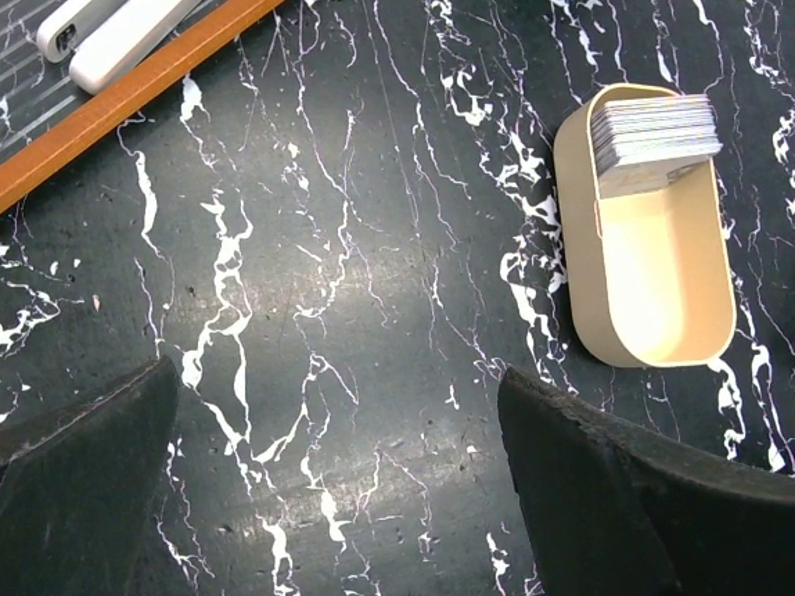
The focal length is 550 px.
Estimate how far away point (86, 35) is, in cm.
29.8
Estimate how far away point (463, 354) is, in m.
0.348
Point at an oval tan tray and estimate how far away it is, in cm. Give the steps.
Location: (648, 270)
Edges: (563, 236), (719, 216)
Size in the image = sqrt((719 - 563)^2 + (236 - 216)^2) = 157 px
True size: about 10.7 cm
Distance = focal length * true size / size in the image = 550 * 10.7 / 157 = 37.5 cm
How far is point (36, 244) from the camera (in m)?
0.293
